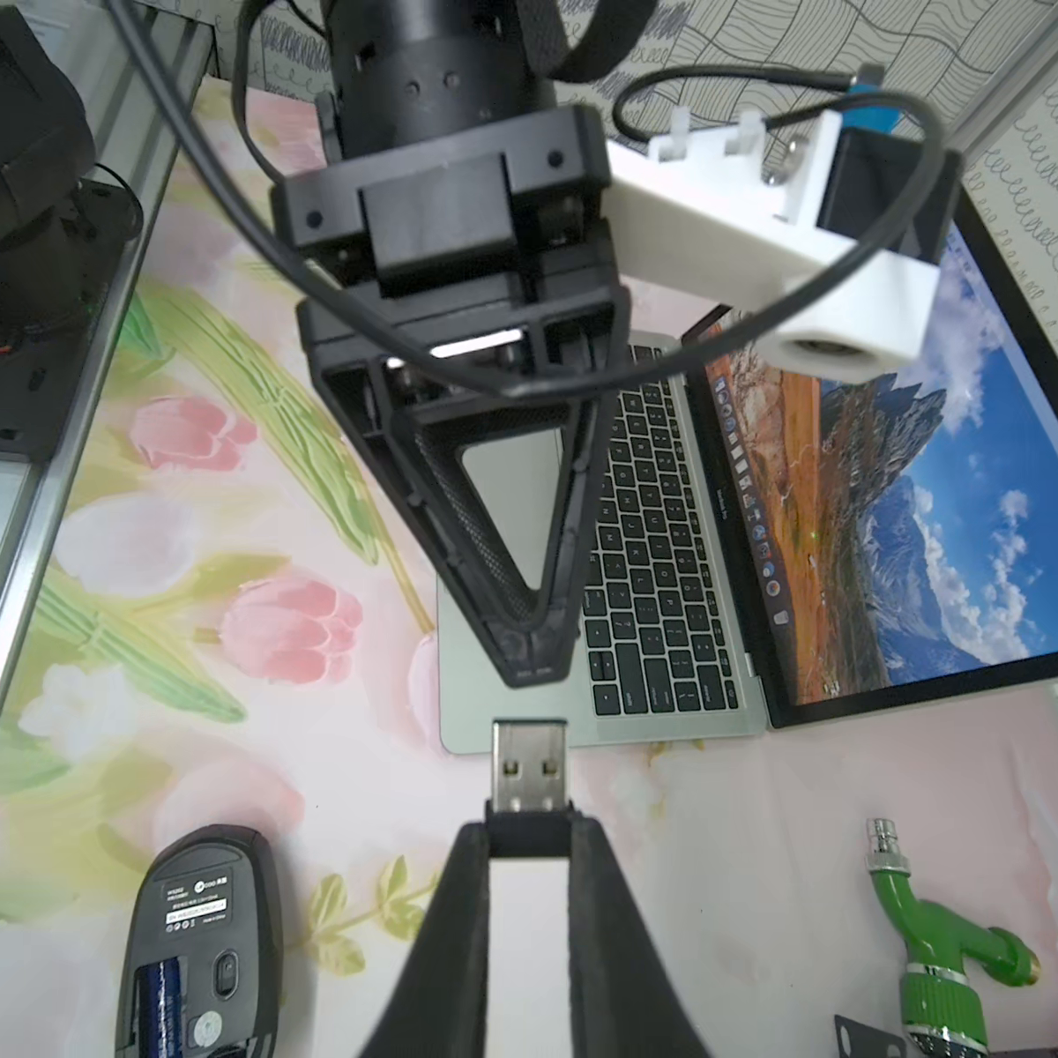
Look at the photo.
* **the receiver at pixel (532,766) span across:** 1.2 cm.
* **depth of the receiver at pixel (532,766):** 9.5 cm.
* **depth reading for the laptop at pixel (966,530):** 31.5 cm.
